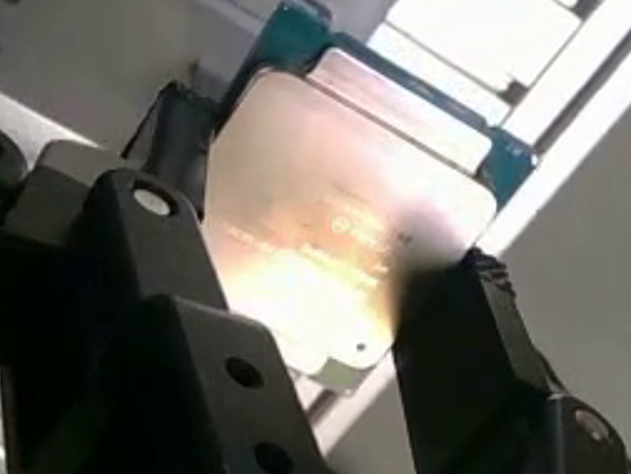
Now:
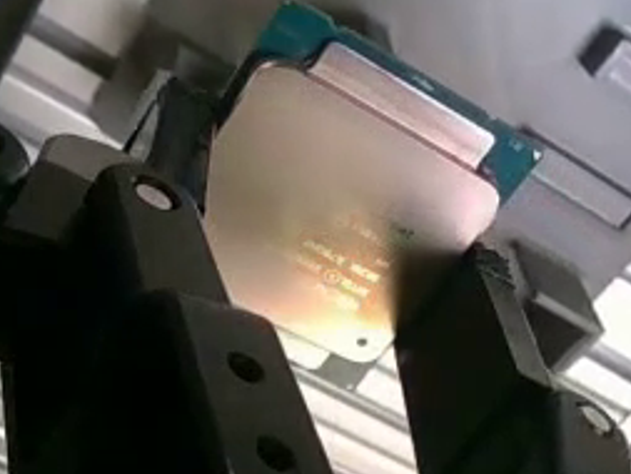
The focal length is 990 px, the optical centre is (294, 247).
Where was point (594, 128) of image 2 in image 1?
out of view
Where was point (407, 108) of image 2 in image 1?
moved
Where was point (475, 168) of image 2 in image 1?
moved
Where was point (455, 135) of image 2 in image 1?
moved
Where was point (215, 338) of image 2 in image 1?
on the gripper
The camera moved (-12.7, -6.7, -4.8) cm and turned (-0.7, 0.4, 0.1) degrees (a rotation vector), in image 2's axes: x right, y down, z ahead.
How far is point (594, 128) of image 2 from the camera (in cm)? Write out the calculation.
Same point in image 1: out of view, so can't triangulate
Depth by eye ~ 37.5 cm
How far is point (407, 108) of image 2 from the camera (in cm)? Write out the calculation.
Same point in image 1: it moved, so can't triangulate
Depth by eye ~ 13.5 cm
